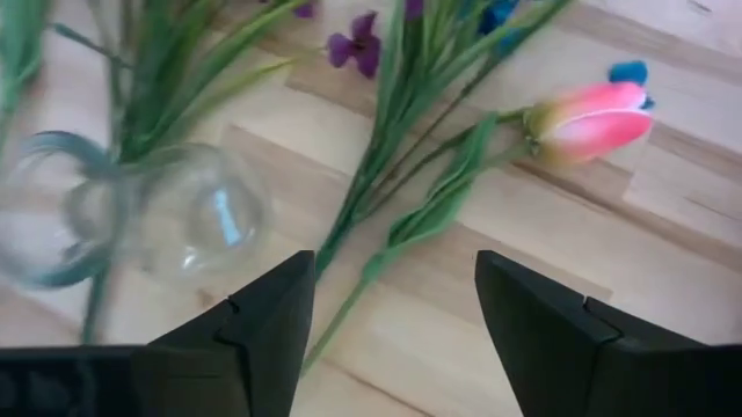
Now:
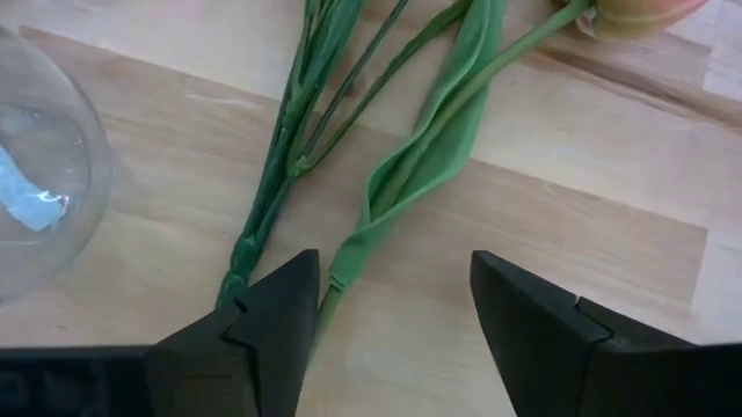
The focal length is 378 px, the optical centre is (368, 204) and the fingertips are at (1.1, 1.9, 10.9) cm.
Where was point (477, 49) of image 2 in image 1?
[469, 161]
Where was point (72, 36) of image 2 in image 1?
[252, 131]
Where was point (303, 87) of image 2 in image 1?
[366, 173]
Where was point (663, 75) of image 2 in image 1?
[596, 188]
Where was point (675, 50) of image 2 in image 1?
[608, 173]
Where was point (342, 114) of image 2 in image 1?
[386, 188]
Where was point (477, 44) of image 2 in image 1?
[470, 159]
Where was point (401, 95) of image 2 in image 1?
[423, 182]
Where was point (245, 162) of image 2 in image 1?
[329, 209]
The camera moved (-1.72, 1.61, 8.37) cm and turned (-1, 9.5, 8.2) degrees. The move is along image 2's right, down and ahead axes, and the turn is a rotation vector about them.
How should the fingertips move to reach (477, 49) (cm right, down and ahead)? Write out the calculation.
Same point in image 1: (469, 161)
Lens distortion: small
Corrected for the turn = (469, 161) rotated by (1, -9.5, -8.2) degrees = (397, 146)
Disparity in y = 146 - 49 = 97 px
Pixels from centre = 146 - 204 = -58 px
Depth = (focal length × move down - pixels from centre × move ahead) / disparity = (378 × 1.61 - (-58) × 8.37) / 97 = (608.58 - (-485.46)) / 97 = 1094.04 / 97 = 11.3 cm
Right of the camera = (x - centre x) × depth / focal length = (477 - 368) × 11.3 / 378 = 3.3 cm
Down from the camera = (y - centre y) × depth / focal length = (49 - 204) × 11.3 / 378 = -4.6 cm
Offset = (right, down, depth) - fingertips = (3.3, -4.6, 11.3) - (1.1, 1.9, 10.9) = (2.2, -6.5, 0.4) cm
Between the fingers? no
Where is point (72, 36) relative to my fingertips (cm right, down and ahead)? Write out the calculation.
Same point in image 1: (252, 131)
Lens distortion: small
Corrected for the turn = (252, 131) rotated by (1, -9.5, -8.2) degrees = (168, 142)
Disparity in y = 142 - 36 = 106 px
Pixels from centre = 142 - 204 = -62 px
Depth = (focal length × move down - pixels from centre × move ahead) / disparity = (378 × 1.61 - (-62) × 8.37) / 106 = (608.58 - (-518.94)) / 106 = 1127.52 / 106 = 10.6 cm
Right of the camera ≈ -8.4 cm
Down from the camera ≈ -4.9 cm
Offset = (right, down, depth) - fingertips = (-8.4, -4.9, 10.6) - (1.1, 1.9, 10.9) = (-9.5, -6.8, -0.3) cm
Between the fingers? no
